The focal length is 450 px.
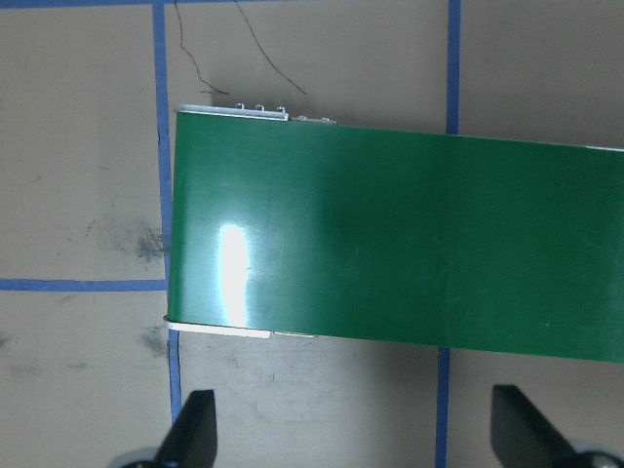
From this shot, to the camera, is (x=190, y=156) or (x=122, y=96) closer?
(x=190, y=156)

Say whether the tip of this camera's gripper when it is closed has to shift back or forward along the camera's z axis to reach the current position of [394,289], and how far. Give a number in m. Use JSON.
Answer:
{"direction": "forward", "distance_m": 0.163}

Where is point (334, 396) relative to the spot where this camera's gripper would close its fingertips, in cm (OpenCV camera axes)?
(0.5, 8.9, 24.7)

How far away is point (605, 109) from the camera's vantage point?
0.372 metres

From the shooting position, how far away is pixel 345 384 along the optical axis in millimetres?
406

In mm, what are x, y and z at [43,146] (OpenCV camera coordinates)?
(-237, -75, 391)

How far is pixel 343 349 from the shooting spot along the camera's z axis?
0.402 m

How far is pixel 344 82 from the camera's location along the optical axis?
376 millimetres

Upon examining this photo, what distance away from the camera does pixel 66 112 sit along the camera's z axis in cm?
38.7

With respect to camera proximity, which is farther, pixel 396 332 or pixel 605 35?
pixel 605 35

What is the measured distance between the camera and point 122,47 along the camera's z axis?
37.9cm

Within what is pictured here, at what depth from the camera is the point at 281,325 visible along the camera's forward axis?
0.326m

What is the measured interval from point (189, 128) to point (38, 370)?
28.1cm

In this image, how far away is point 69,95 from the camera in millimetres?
385

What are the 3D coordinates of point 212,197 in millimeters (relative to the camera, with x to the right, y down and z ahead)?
(-74, -26, 321)

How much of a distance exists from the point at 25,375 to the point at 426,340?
1.198 ft

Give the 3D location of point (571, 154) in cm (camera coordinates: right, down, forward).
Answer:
(17.8, -5.5, 31.3)

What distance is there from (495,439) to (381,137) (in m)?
0.217

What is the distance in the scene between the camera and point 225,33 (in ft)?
1.229

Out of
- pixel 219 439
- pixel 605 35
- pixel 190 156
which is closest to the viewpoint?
pixel 190 156

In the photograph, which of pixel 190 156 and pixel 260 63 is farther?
pixel 260 63

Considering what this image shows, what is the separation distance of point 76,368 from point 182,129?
0.255 m

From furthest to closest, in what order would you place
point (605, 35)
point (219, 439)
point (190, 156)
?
point (219, 439)
point (605, 35)
point (190, 156)

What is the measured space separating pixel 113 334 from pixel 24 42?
26.4cm

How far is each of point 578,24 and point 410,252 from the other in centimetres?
23.8

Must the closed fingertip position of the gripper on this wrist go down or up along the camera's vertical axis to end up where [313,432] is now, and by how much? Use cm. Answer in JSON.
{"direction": "down", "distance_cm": 12.4}

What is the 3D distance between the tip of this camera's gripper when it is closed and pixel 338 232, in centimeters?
17.3
